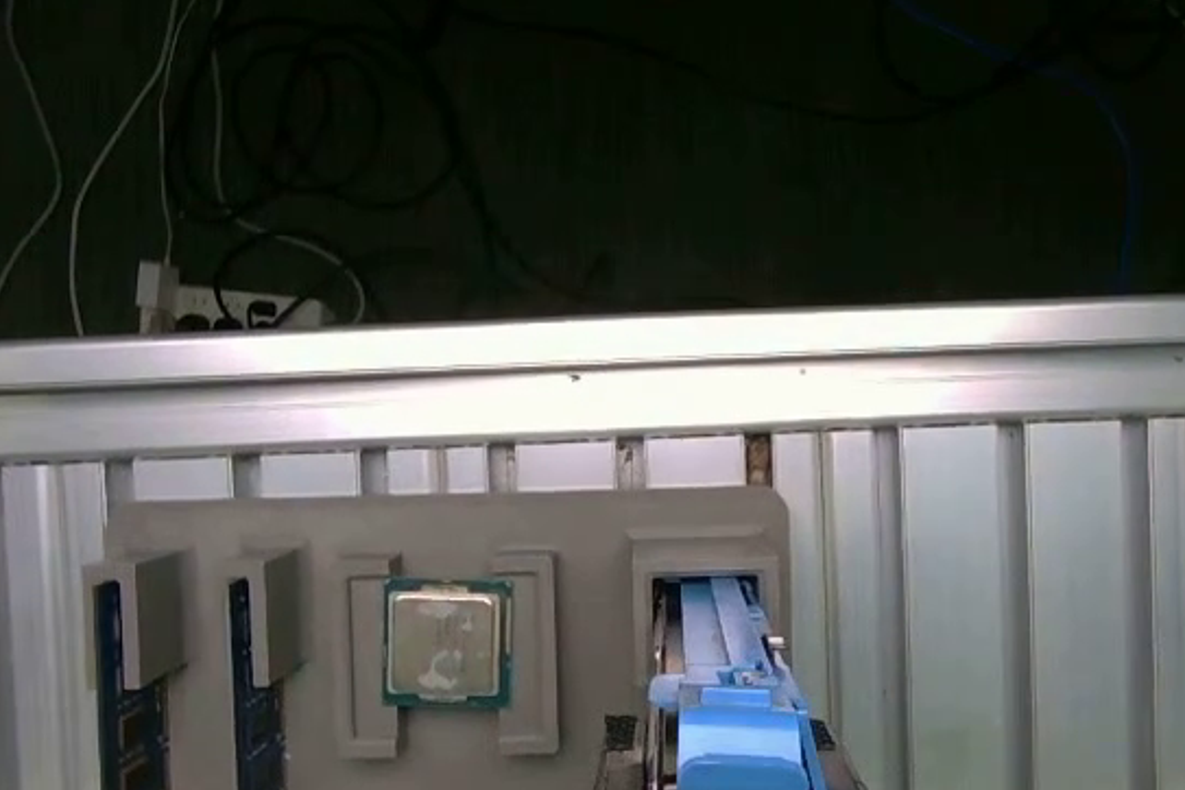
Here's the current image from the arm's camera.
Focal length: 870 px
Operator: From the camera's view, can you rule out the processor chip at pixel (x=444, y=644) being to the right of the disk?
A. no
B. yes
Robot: B.
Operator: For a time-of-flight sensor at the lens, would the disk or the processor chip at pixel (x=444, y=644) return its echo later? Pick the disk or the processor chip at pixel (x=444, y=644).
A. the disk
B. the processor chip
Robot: B.
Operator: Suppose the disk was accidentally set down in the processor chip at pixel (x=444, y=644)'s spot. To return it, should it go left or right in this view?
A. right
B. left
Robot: A.
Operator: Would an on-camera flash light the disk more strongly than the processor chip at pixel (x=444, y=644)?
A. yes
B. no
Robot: A.
